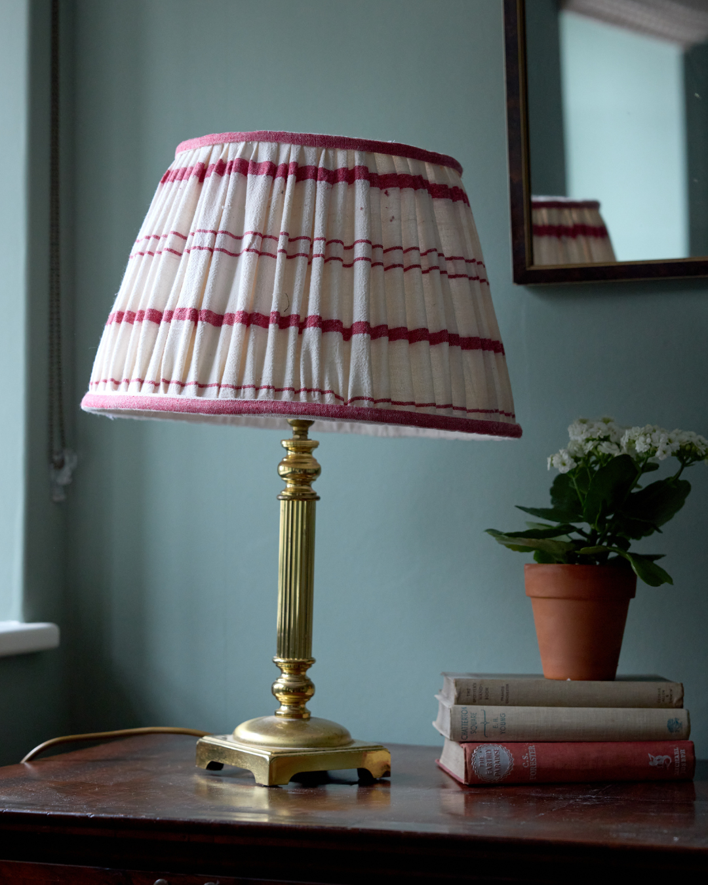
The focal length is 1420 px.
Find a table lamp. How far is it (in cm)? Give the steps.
Location: (307, 349)
Endpoints: (285, 783), (311, 136)
Size in pixels = √((311 - 285)² + (783 - 136)²) = 648 px
Actual size ≈ 49.5 cm
Distance from the camera = focal length × actual size / size in pixels = 1420 × 49.5 / 648 = 108.5 cm
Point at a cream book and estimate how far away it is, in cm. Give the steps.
Location: (558, 723)
Endpoints: (434, 721), (689, 725)
Size in pixels = √((689 - 434)² + (725 - 721)²) = 255 px
Actual size ≈ 20.7 cm
Distance from the camera = focal length × actual size / size in pixels = 1420 × 20.7 / 255 = 115.3 cm
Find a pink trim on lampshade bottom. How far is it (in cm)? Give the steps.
Location: (294, 411)
Endpoints: (81, 400), (520, 429)
Size in pixels = √((520 - 81)² + (429 - 400)²) = 440 px
Actual size ≈ 32.7 cm
Distance from the camera = focal length × actual size / size in pixels = 1420 × 32.7 / 440 = 105.5 cm
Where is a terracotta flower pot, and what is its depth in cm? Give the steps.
Location: (579, 617)
Endpoints: (576, 566), (583, 678)
Size in pixels = √((583 - 576)² + (678 - 566)²) = 112 px
Actual size ≈ 9.6 cm
Distance from the camera = focal length × actual size / size in pixels = 1420 × 9.6 / 112 = 121.7 cm
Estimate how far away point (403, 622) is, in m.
1.409
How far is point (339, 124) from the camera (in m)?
1.454
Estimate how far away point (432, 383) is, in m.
1.070
